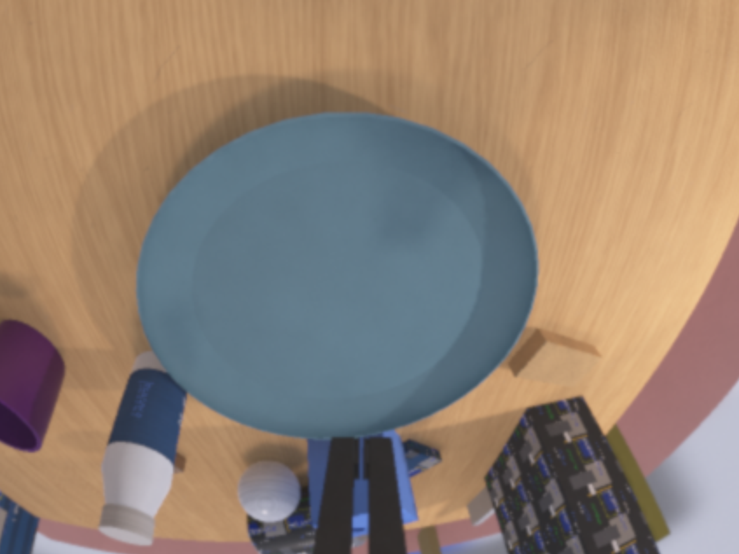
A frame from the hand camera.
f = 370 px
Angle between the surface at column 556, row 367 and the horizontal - 0 deg
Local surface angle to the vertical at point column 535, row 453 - 0 deg
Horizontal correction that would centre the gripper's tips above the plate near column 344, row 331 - 3 millimeters
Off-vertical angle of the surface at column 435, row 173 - 67 deg
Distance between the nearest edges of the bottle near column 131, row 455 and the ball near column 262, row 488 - 97 millimeters
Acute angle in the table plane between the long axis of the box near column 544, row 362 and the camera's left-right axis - 24 deg
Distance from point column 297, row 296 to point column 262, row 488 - 181 millimeters
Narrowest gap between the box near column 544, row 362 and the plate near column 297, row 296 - 35 millimeters
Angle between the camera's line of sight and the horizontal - 54 deg
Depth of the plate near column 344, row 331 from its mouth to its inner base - 18 millimeters
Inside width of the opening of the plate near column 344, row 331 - 212 millimeters
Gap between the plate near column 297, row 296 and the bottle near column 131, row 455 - 7 millimeters
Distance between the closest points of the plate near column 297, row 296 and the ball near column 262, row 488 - 66 millimeters
